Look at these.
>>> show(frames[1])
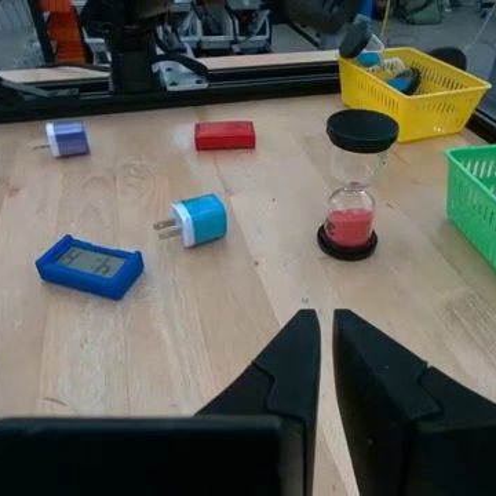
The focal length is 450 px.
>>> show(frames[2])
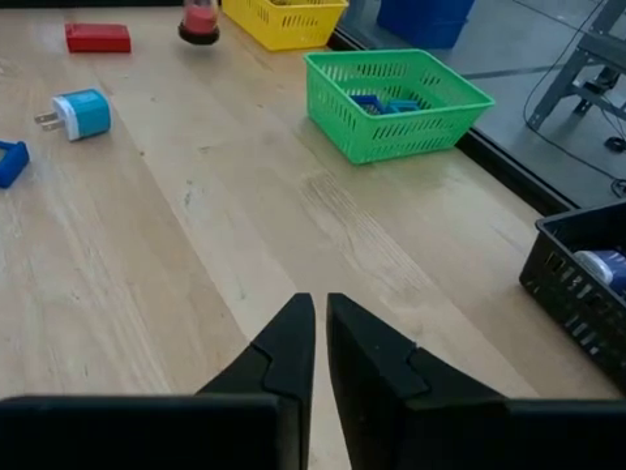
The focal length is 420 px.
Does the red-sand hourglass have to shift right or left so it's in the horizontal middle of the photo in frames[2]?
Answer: Right.
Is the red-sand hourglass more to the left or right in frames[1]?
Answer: Right.
